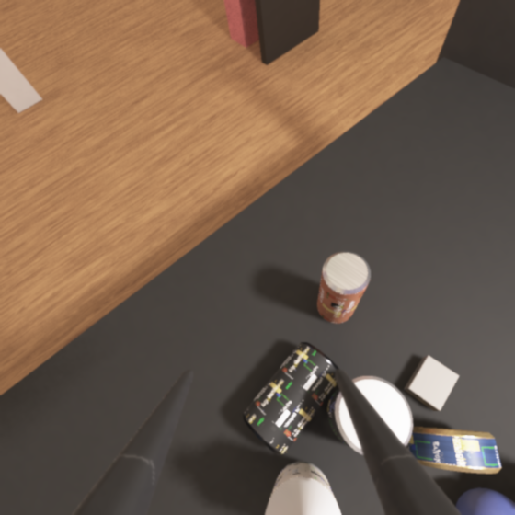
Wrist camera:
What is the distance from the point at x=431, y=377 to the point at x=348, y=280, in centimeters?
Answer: 18cm.
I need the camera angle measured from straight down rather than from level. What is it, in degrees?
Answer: 27 deg.
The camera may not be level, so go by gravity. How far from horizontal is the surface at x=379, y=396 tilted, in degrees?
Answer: 0 deg.
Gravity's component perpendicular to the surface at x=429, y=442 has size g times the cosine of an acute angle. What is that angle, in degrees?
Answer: 46 deg.
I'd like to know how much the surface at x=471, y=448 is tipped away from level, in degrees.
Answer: 4 deg.
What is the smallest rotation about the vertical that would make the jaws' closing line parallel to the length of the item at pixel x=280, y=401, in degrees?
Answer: 48 deg.
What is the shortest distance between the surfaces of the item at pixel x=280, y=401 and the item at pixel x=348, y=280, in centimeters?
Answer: 5cm.
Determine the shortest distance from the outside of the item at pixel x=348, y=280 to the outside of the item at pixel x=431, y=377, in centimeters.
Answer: 11cm.
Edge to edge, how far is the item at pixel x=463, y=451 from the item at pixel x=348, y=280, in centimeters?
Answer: 14cm.
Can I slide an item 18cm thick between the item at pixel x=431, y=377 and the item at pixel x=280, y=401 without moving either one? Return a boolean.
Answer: False
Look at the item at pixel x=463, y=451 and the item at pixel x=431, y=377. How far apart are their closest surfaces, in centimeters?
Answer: 2cm.
